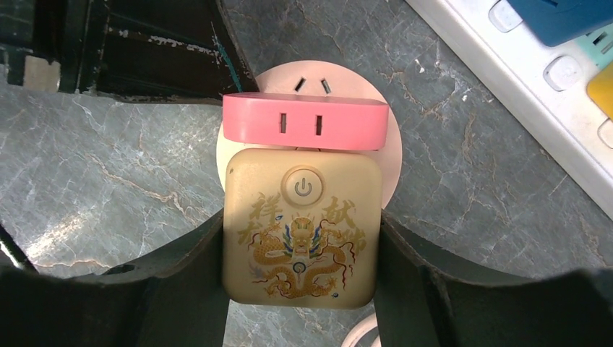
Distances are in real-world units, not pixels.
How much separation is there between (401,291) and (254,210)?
5.4 cm

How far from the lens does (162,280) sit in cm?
6.8

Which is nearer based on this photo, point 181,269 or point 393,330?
point 181,269

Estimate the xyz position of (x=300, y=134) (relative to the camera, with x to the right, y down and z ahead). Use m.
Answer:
(-0.002, -0.014, 0.111)

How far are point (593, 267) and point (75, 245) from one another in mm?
340

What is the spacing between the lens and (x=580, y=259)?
0.650ft

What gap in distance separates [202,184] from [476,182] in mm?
175

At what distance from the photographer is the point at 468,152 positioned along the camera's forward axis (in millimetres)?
194

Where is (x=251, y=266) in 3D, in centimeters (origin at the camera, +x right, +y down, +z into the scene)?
(-1.8, 3.2, 10.8)

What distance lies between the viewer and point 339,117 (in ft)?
0.359

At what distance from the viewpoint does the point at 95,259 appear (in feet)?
0.692

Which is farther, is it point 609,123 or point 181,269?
point 609,123

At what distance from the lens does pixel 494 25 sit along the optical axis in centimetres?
15.7

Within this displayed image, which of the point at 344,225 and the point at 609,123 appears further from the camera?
the point at 609,123

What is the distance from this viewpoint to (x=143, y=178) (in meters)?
0.204

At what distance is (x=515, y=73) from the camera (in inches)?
6.29

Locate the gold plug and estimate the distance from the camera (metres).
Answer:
[300,217], 0.108 metres

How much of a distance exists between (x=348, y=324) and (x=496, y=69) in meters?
0.177
